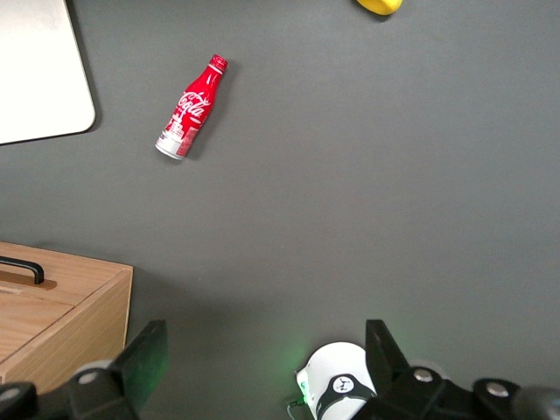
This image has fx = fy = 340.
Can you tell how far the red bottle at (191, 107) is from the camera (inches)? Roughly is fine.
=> The distance from the camera to the red bottle at (191, 107) is 22 in.
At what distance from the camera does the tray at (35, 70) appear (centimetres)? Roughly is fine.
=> The tray at (35, 70) appears at a camera distance of 59 cm.
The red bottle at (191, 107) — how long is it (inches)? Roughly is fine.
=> In the real world, the longest dimension of the red bottle at (191, 107) is about 7 in.
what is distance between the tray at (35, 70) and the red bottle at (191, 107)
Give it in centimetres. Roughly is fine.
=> The tray at (35, 70) and the red bottle at (191, 107) sit about 30 cm from each other.
